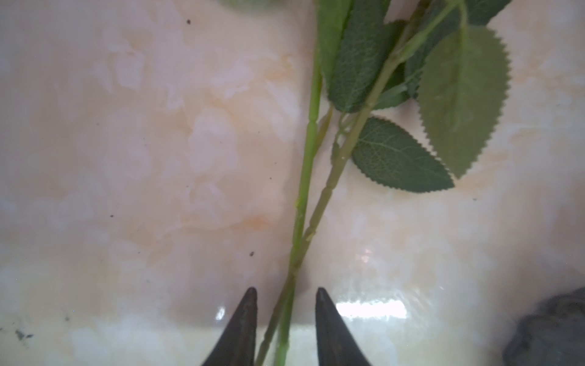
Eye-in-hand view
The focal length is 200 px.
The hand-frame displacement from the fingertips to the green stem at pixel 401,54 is 0.046 m to the right, 0.094 m up and 0.029 m forward.
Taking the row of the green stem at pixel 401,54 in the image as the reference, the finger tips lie below it.
